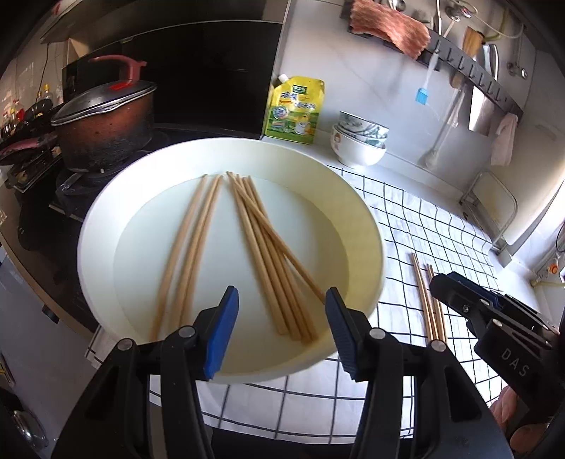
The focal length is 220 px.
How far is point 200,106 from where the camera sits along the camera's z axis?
1.440 feet

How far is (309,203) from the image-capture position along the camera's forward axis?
298mm

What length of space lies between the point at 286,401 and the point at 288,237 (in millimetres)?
174

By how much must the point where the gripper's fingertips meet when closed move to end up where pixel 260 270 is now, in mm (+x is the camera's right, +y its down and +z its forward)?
(-21, -3, 75)

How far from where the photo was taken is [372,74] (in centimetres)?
38.7

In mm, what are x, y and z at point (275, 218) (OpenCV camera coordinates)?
(-8, -23, 264)

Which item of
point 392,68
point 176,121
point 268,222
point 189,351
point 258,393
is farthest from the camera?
point 176,121

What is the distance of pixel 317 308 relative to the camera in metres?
0.191

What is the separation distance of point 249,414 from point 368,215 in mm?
224

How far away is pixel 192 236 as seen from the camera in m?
0.220

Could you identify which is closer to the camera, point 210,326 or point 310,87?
point 210,326

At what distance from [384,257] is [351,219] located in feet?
0.270

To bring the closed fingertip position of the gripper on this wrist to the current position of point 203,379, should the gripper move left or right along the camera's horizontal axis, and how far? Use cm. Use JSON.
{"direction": "left", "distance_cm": 2.8}

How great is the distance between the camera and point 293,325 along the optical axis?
6.80 inches

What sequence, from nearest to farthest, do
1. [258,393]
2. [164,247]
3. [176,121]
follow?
[258,393] < [164,247] < [176,121]

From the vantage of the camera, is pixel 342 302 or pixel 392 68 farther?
pixel 392 68

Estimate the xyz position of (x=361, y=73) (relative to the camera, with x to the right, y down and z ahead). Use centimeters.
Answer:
(19.3, -40.1, 39.4)

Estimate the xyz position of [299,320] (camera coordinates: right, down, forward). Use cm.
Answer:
(1.5, 7.2, 17.6)

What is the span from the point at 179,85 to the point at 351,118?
421 millimetres

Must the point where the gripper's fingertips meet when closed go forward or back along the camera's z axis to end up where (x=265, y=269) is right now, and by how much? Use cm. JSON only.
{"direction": "forward", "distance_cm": 7.5}

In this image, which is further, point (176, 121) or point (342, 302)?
point (176, 121)

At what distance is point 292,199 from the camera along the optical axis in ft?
0.973

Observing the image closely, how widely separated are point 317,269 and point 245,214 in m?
0.104

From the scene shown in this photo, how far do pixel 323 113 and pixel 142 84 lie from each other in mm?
427

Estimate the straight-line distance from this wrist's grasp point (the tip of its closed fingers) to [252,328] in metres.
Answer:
0.062

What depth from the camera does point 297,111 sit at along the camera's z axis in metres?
0.474

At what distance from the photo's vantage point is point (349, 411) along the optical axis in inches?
5.64
